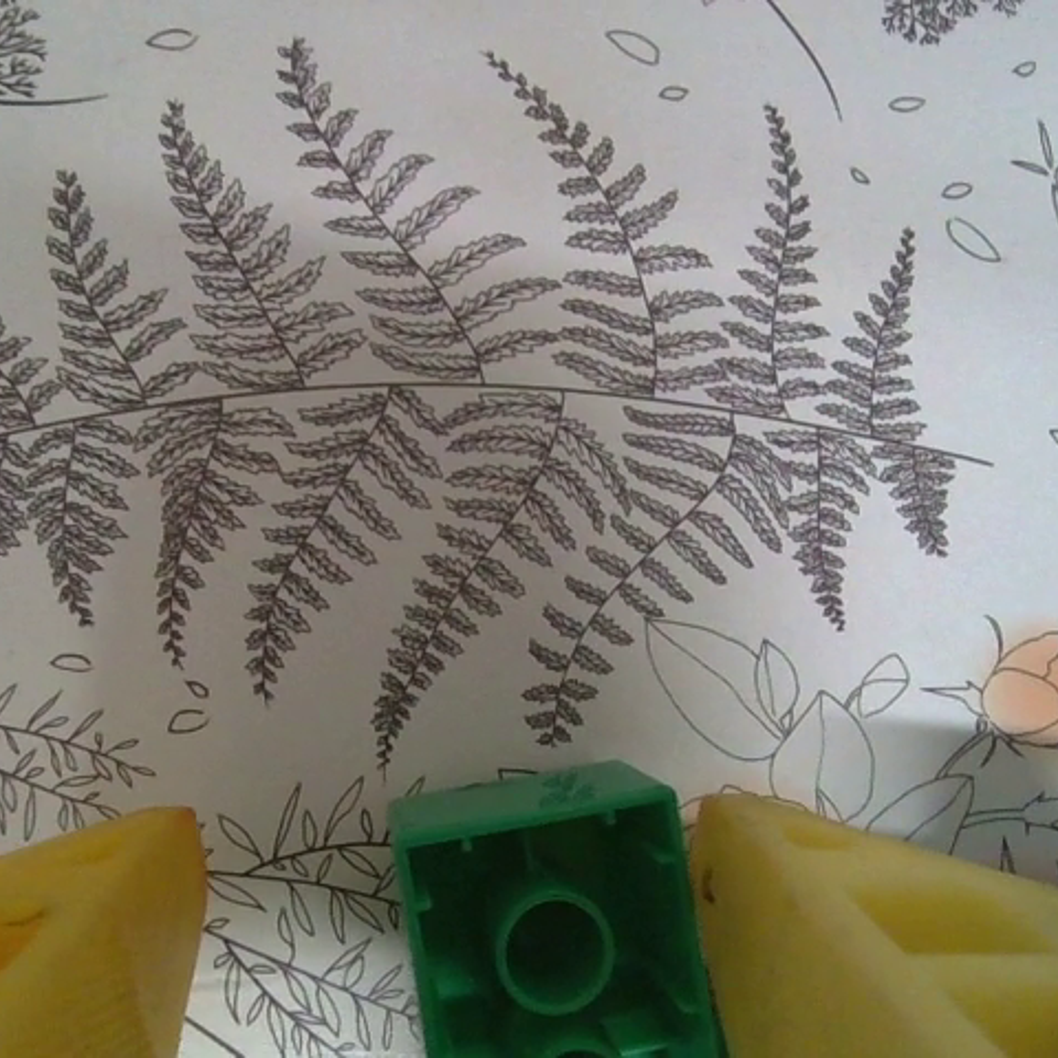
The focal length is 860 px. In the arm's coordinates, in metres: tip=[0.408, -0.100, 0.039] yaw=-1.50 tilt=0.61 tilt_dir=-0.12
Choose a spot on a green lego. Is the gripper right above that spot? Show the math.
Green lego: at (556, 929)
Where the gripper would land: (446, 839)
Offset right in the image: about 0.012 m
Offset up in the image: about -0.012 m
Image right, in the arm's axes = (cos(yaw), sin(yaw)) = (cos(-1.50), sin(-1.50)) = (0.071, -0.997)
Image up, in the arm's axes = (-sin(yaw), cos(yaw)) = (0.997, 0.071)
Move = offset right * image right + offset up * image up = 0.012 * (0.071, -0.997) + (-0.012) * (0.997, 0.071) = (-0.011, -0.013) m
Target = tip + move = (0.408, -0.100) + (-0.011, -0.013) = (0.397, -0.113) m
Length of the move = sqrt((-0.011)^2 + (-0.013)^2) = 0.017 m
Lined up (within 0.02 m)? 0.017 < 0.02, so yes
